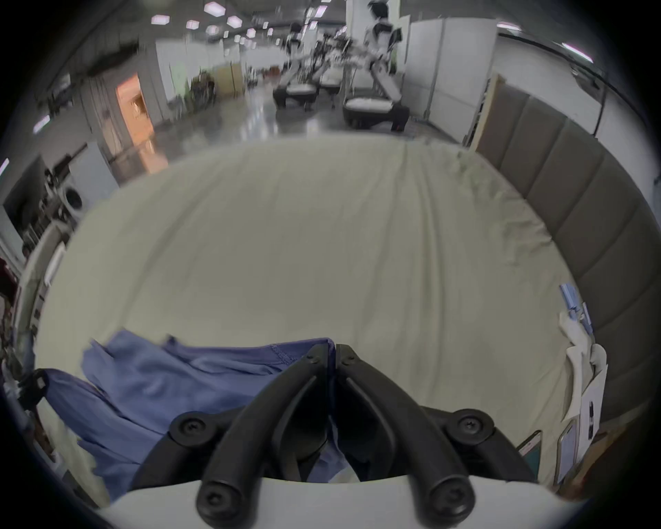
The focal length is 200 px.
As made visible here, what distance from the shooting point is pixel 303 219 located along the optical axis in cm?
31.9

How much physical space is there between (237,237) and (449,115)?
2.887 m

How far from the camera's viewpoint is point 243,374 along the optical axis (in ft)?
0.527

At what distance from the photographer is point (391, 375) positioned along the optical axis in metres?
0.189

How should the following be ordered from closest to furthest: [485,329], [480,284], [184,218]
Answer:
1. [485,329]
2. [480,284]
3. [184,218]

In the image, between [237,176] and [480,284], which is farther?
[237,176]

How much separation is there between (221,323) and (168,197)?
0.422m

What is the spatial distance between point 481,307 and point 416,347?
4.99 inches

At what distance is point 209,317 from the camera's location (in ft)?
0.730

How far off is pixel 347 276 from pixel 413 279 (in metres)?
0.092

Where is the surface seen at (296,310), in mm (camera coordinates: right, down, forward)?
(-41, 55, 233)

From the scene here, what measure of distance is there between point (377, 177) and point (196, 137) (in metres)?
3.513

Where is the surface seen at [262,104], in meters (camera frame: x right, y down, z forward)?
(-1.437, -3.396, 3.092)

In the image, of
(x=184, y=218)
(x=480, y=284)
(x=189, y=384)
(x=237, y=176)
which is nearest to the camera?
(x=189, y=384)

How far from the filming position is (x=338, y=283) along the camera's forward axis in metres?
0.253

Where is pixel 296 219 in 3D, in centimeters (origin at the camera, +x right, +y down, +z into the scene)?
(-5.7, -7.6, 31.9)

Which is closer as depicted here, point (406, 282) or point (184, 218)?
point (406, 282)

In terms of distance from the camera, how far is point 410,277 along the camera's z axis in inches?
10.16

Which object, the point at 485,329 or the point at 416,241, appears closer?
the point at 485,329

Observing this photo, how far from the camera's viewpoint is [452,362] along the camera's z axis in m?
0.190

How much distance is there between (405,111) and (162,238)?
2325 millimetres

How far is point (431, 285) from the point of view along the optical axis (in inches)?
9.83

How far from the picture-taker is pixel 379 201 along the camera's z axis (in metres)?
0.347
